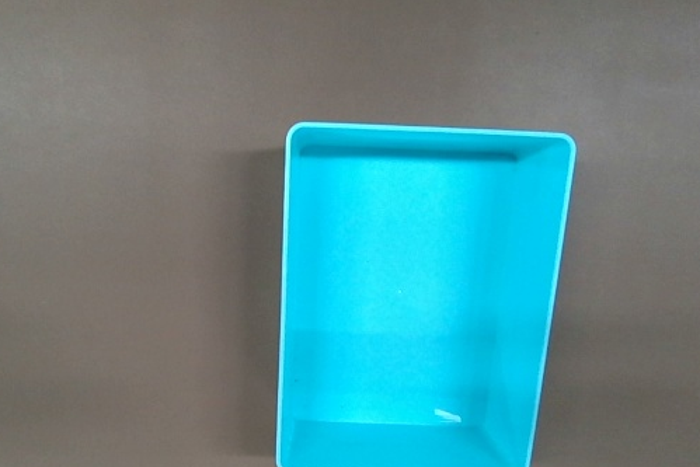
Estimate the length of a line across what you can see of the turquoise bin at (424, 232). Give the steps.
Physical size: about 26.7 cm
Edge pixels: (282, 297), (552, 308)
Size in pixels = sqrt((552 - 282)^2 + (308 - 297)^2) = 270 px
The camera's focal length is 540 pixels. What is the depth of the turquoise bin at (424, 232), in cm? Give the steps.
Distance = focal length * physical size / size in pixels = 540 * 26.7 / 270 = 53.4 cm
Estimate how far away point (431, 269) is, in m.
0.582
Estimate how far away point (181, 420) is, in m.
0.623
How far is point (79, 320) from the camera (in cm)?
59.9
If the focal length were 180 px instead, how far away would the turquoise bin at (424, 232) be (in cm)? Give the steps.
Distance = focal length * physical size / size in pixels = 180 * 26.7 / 270 = 17.8 cm
